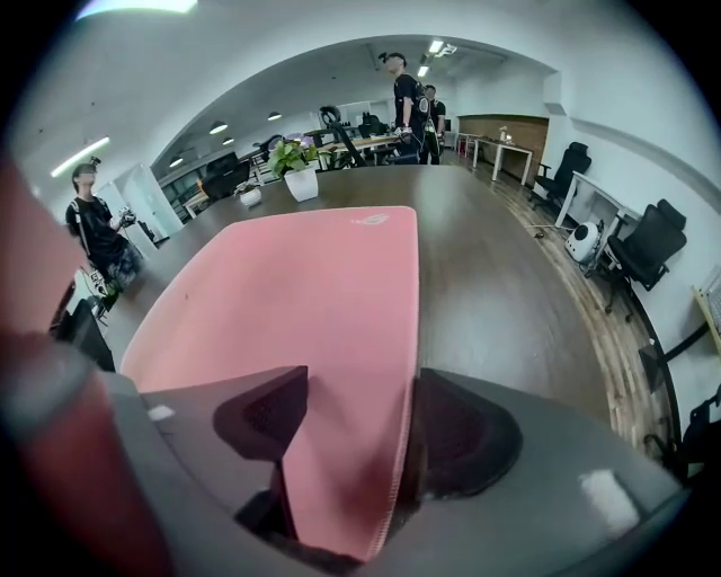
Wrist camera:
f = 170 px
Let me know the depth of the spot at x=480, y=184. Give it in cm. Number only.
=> 33.0
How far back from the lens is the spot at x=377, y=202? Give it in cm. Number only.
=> 30.2
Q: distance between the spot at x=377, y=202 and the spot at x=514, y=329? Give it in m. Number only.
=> 0.291
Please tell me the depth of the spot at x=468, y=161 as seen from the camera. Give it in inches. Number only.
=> 137.7
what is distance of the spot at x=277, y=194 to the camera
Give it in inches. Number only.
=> 18.2
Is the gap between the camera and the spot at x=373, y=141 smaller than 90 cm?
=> no
